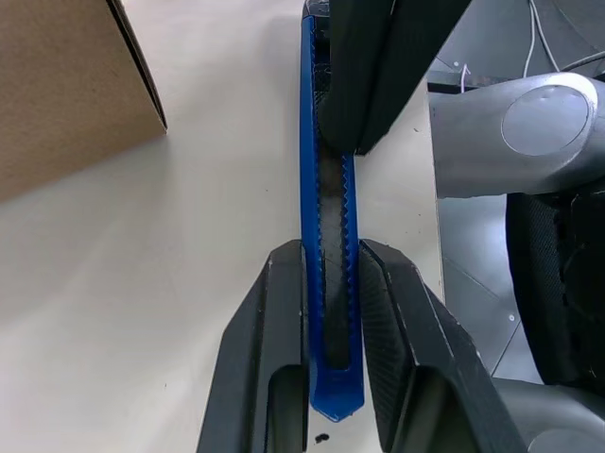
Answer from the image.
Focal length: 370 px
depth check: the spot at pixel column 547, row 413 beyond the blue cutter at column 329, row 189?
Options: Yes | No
Yes
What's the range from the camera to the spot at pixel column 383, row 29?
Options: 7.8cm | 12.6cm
7.8cm
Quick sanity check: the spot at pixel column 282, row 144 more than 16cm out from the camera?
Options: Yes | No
No
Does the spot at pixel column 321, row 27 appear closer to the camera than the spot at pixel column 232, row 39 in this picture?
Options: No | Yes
Yes
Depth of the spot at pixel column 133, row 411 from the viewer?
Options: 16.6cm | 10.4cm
10.4cm
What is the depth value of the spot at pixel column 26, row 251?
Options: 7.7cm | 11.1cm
11.1cm
